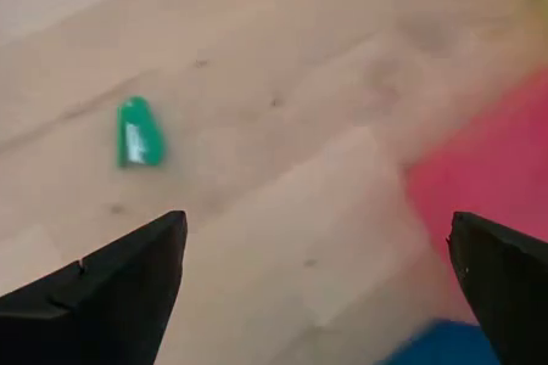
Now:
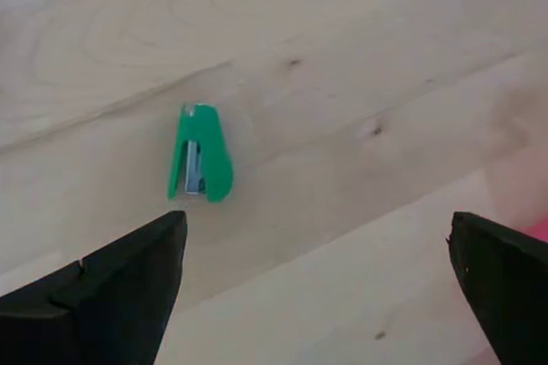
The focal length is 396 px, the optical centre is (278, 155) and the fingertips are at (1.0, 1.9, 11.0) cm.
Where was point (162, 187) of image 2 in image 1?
[112, 161]
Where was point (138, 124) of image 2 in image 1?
[90, 120]
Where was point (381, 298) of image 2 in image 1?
[304, 233]
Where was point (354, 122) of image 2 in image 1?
[255, 99]
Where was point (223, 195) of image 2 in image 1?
[160, 161]
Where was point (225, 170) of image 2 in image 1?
[159, 143]
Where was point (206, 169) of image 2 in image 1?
[143, 144]
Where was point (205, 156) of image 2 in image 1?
[141, 134]
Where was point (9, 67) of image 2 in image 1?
out of view
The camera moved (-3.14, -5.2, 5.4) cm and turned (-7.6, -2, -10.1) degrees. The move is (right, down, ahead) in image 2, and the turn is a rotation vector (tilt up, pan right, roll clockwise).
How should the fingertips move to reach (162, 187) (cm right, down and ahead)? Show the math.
In image 1: (112, 161)
Lens distortion: small
Corrected for the turn = (112, 161) rotated by (7.6, 2, 10.1) degrees = (132, 81)
Shift in y = 81 - 187 = -106 px
Pixels from centre = 81 - 155 = -74 px
Depth = (focal length * move down - pixels from centre * move ahead) / shift = (396 * (-5.2) - (-74) * 5.4) / (-106) = (-2059.2 - (-399.6)) / (-106) = -1659.6 / (-106) = 15.7 cm
Right of the camera = (x - centre x) * depth / focal length = (162 - 278) * 15.7 / 396 = -4.6 cm
Down from the camera = (y - centre y) * depth / focal length = (187 - 155) * 15.7 / 396 = 1.3 cm
From the fingertips = (right, down, depth) - fingertips = (-4.6, 1.3, 15.7) - (1.0, 1.9, 11.0) = (-5.6, -0.6, 4.7) cm
Between the fingers? no
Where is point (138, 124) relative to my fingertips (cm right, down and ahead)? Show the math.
In image 1: (90, 120)
Lens distortion: small
Corrected for the turn = (90, 120) rotated by (7.6, 2, 10.1) degrees = (116, 35)
Shift in y = 35 - 124 = -89 px
Pixels from centre = 35 - 155 = -120 px
Depth = (focal length * move down - pixels from centre * move ahead) / shift = (396 * (-5.2) - (-120) * 5.4) / (-89) = (-2059.2 - (-648)) / (-89) = -1411.2 / (-89) = 15.9 cm
Right of the camera = (x - centre x) * depth / focal length = (138 - 278) * 15.9 / 396 = -5.6 cm
Down from the camera = (y - centre y) * depth / focal length = (124 - 155) * 15.9 / 396 = -1.2 cm
From the fingertips = (right, down, depth) - fingertips = (-5.6, -1.2, 15.9) - (1.0, 1.9, 11.0) = (-6.6, -3.1, 4.9) cm
Between the fingers? no
